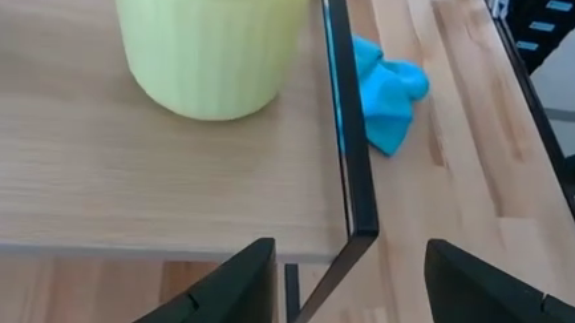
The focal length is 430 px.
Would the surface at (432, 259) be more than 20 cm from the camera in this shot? No
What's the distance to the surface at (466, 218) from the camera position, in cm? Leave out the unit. 40.3
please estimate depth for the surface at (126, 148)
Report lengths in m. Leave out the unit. 0.212
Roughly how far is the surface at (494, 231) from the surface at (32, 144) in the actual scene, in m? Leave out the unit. 0.379
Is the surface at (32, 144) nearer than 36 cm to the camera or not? Yes
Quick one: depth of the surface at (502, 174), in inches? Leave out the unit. 17.4
